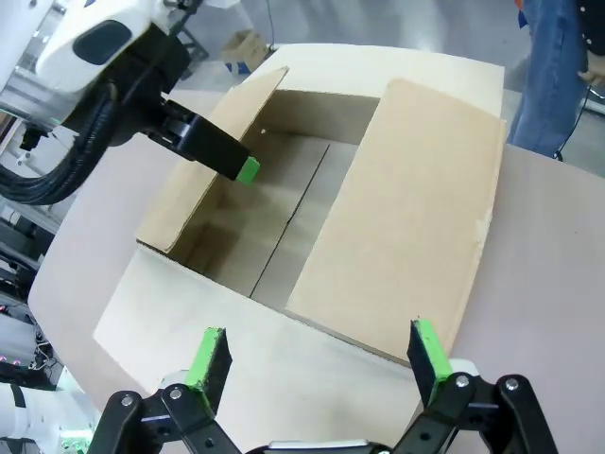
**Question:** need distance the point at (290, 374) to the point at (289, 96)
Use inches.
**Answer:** around 13.1 in

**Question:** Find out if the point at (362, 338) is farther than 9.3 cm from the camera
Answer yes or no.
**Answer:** yes

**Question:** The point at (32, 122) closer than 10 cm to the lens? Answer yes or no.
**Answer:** no

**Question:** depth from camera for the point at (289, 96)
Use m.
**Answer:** around 0.418 m

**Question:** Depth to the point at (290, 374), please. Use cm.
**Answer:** around 25.6 cm

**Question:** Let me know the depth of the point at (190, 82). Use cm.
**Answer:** around 222.1 cm

